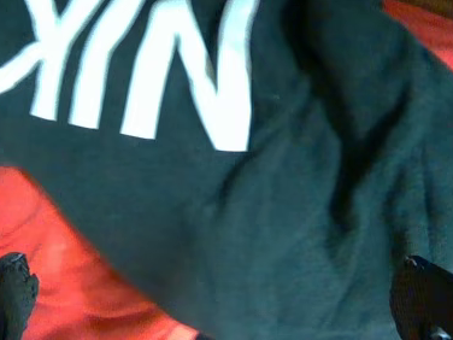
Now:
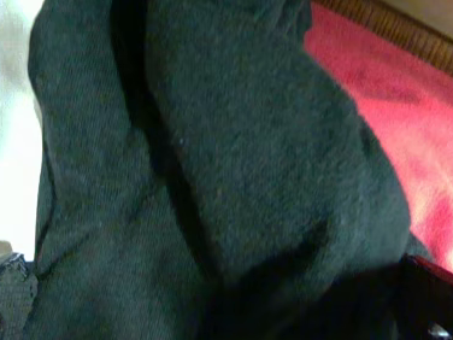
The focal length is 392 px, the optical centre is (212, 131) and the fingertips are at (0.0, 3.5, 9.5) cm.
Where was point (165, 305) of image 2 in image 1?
[324, 162]
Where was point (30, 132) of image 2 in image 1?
[244, 76]
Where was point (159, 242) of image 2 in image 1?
[318, 127]
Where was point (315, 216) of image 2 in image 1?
[401, 89]
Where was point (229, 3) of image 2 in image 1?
out of view
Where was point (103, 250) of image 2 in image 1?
[286, 136]
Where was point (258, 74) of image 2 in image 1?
[366, 28]
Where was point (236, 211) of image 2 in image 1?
[362, 95]
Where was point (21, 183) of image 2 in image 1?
[239, 104]
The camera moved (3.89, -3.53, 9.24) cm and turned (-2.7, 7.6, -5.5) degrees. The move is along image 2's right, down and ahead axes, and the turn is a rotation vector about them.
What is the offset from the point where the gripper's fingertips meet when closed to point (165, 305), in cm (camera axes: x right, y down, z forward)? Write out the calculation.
Same point in image 1: (324, 162)
Lens distortion: small
With the camera's turn undone = (324, 162) rotated by (2.7, -7.6, 5.5) degrees = (267, 151)
Shift in y = 151 − 305 = -154 px
Pixels from centre = 151 − 131 = 20 px
Depth = (focal length × move down − pixels from centre × move ahead) / shift = (392 × (-3.53) − 20 × 9.24) / (-154) = (-1383.76 − 184.8) / (-154) = -1568.56 / (-154) = 10.2 cm
Right of the camera = (x − centre x) × depth / focal length = (165 − 212) × 10.2 / 392 = -1.2 cm
Down from the camera = (y − centre y) × depth / focal length = (305 − 131) × 10.2 / 392 = 4.5 cm
From the fingertips = (right, down, depth) − fingertips = (-1.2, 4.5, 10.2) − (0.0, 3.5, 9.5) = (-1.2, 1.0, 0.7) cm
Between the fingers? maybe
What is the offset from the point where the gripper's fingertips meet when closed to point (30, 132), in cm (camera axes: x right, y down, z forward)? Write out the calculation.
Same point in image 1: (244, 76)
Lens distortion: small
With the camera's turn undone = (244, 76) rotated by (2.7, -7.6, 5.5) degrees = (198, 58)
Shift in x = 198 − 30 = 168 px
Pixels from centre = 198 − 212 = -14 px
Depth = (focal length × move right − pixels from centre × move ahead) / shift = (392 × 3.89 − (-14) × 9.24) / 168 = (1524.88 − (-129.36)) / 168 = 1654.24 / 168 = 9.8 cm
Right of the camera = (x − centre x) × depth / focal length = (30 − 212) × 9.8 / 392 = -4.6 cm
Down from the camera = (y − centre y) × depth / focal length = (132 − 131) × 9.8 / 392 = 0.0 cm
From the fingertips = (right, down, depth) − fingertips = (-4.6, 0.0, 9.8) − (0.0, 3.5, 9.5) = (-4.6, -3.5, 0.3) cm
Between the fingers? no
